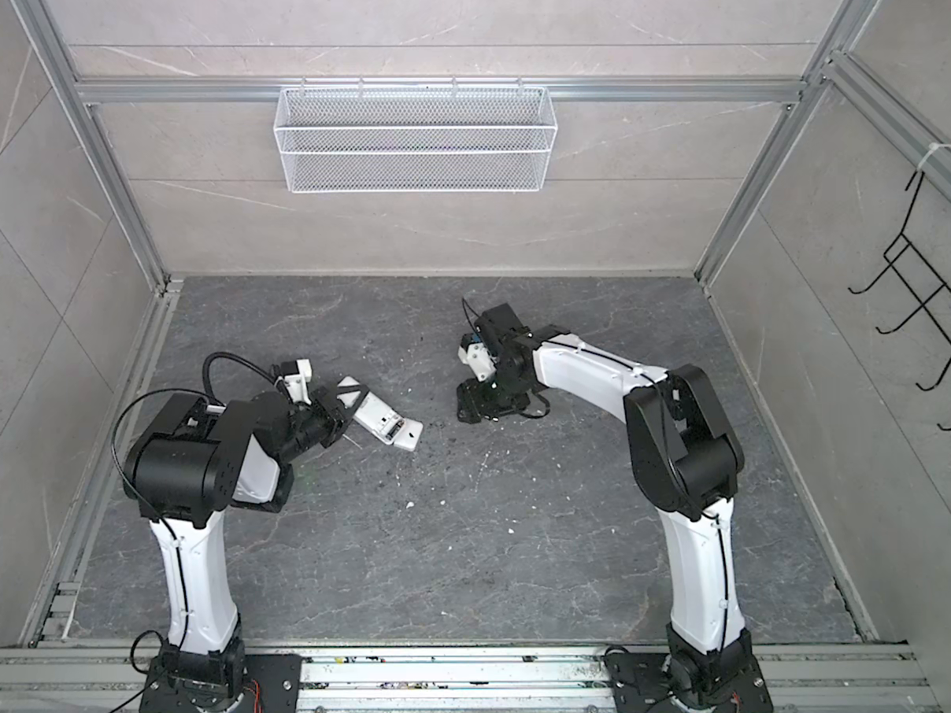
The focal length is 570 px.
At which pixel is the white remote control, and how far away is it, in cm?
(375, 414), 94.1 cm
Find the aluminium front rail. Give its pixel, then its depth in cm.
(459, 688), 76.1 cm
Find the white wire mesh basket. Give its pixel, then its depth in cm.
(504, 145), 89.9 cm
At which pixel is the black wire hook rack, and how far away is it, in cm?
(906, 258), 78.1 cm
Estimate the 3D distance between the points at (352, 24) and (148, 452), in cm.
67.7
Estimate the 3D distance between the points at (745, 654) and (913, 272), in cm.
54.3
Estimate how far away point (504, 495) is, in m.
0.928
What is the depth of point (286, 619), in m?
0.806
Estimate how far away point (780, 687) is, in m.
0.765
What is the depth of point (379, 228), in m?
1.174
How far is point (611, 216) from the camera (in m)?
1.150
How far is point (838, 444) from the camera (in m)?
0.925
